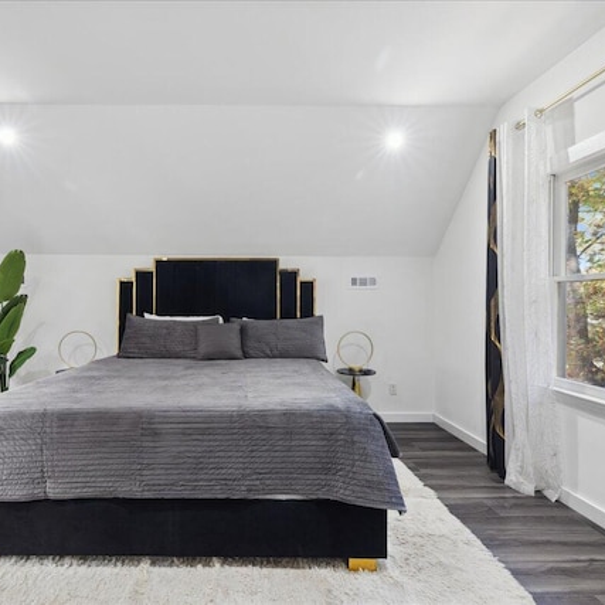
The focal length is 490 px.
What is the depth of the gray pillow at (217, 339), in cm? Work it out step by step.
Opposite edges: (196, 341), (241, 341)
Real span ≈ 36.0 cm
Span in the image = 241 − 196 = 45 px
Distance from the camera = focal length × real span / span in the image = 490 × 36.0 / 45 = 392.0 cm
